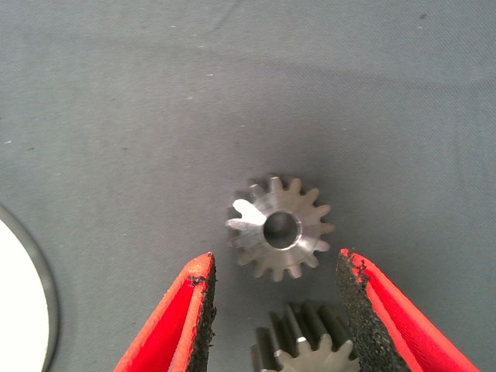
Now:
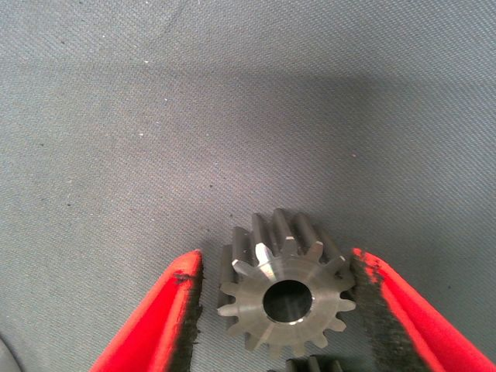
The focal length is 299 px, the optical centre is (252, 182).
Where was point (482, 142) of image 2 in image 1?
[436, 127]
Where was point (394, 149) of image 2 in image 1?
[373, 126]
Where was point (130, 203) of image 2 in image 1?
[174, 150]
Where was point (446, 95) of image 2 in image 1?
[409, 91]
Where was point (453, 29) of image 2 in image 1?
[413, 46]
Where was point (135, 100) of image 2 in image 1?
[189, 72]
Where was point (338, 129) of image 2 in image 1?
[333, 108]
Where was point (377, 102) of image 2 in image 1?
[362, 91]
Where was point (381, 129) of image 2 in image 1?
[364, 111]
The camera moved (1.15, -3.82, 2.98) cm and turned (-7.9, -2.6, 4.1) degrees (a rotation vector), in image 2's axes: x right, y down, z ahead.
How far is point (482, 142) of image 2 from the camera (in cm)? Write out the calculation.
Match in image 1: (436, 127)
Lens distortion: small
With the camera's turn undone = (436, 127) rotated by (7.9, 2.6, -4.1) degrees = (457, 66)
Shift in y = 66 - 142 = -76 px
Pixels from centre = 66 - 182 = -116 px
Depth = (focal length · move down - pixels from centre · move ahead) / shift = (299 · (-3.82) - (-116) · 2.98) / (-76) = (-1142.18 - (-345.68)) / (-76) = -796.5 / (-76) = 10.5 cm
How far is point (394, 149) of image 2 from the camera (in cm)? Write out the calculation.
Match in image 1: (373, 126)
Lens distortion: small
With the camera's turn undone = (373, 126) rotated by (7.9, 2.6, -4.1) degrees = (388, 71)
Shift in y = 71 - 149 = -78 px
Pixels from centre = 71 - 182 = -111 px
Depth = (focal length · move down - pixels from centre · move ahead) / shift = (299 · (-3.82) - (-111) · 2.98) / (-78) = (-1142.18 - (-330.78)) / (-78) = -811.4 / (-78) = 10.4 cm
